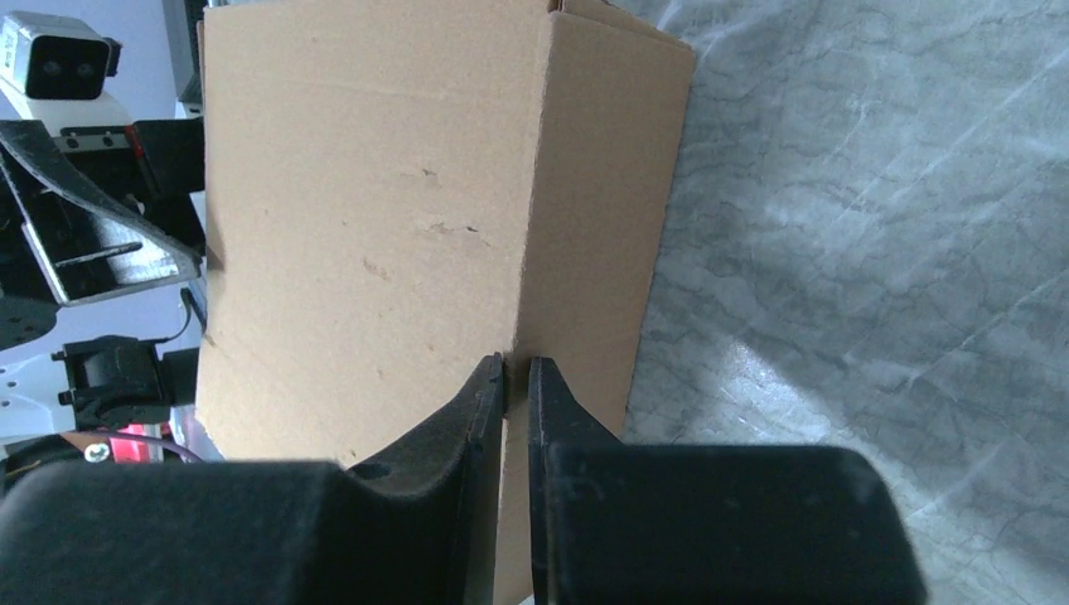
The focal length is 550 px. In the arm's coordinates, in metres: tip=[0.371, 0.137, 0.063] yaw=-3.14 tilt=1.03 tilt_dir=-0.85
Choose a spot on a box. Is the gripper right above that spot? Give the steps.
Box: pixel (378, 227)
Where the gripper would land: (594, 350)
Error right in the image ≈ -0.057 m
Error up in the image ≈ 0.036 m
Image right, in the arm's axes = (cos(yaw), sin(yaw)) = (cos(-3.14), sin(-3.14)) = (-1.000, -0.002)
Image up, in the arm's axes = (-sin(yaw), cos(yaw)) = (0.002, -1.000)
Move = error right · image right + error up · image up = -0.057 · (-1.000, -0.002) + 0.036 · (0.002, -1.000) = (0.057, -0.036) m
Goal = tip + move = (0.371, 0.137) + (0.057, -0.036) = (0.428, 0.101) m
Length of the move = √(0.057² + (-0.036)²) = 0.067 m
Lined up (within 0.02 m)? 0.067 ≥ 0.02, so no
